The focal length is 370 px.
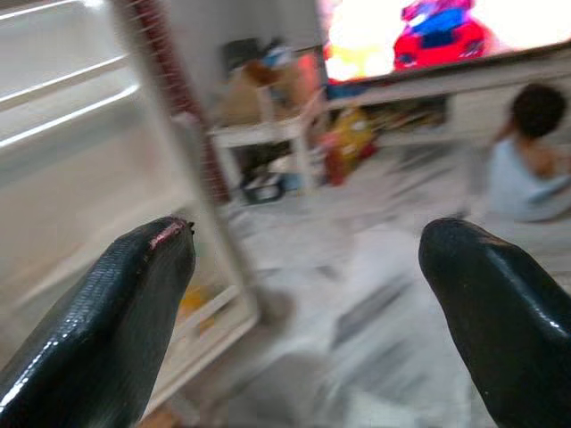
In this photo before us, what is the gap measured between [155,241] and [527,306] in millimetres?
72

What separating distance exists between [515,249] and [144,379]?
0.256 feet

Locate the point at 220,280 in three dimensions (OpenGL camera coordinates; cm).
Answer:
(-14.9, -15.0, -81.0)

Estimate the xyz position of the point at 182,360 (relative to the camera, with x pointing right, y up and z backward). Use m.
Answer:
(-0.223, -0.312, -0.768)

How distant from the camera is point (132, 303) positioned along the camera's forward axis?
0.208ft

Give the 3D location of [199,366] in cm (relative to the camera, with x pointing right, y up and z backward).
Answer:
(-19.0, -32.9, -78.1)

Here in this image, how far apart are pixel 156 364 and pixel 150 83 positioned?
0.56 meters

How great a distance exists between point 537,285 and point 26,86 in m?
0.64

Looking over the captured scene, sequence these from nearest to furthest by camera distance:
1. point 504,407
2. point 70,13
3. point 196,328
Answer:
point 504,407 → point 70,13 → point 196,328

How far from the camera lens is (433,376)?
0.90 m

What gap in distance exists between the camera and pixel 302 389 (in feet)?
3.10

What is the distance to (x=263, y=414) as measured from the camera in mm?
915

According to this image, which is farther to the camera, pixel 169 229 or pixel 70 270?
pixel 70 270

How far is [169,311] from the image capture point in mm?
83

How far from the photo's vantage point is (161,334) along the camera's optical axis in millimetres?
78

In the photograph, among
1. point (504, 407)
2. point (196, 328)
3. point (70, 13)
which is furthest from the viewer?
point (196, 328)

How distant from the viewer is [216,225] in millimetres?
735

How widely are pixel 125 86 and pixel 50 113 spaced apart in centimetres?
10.8

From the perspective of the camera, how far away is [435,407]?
0.84m

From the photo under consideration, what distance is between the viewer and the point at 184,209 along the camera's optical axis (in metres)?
0.69

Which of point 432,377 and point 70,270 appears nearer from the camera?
point 70,270

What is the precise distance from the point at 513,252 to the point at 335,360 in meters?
1.01

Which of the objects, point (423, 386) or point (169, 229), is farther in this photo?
point (423, 386)
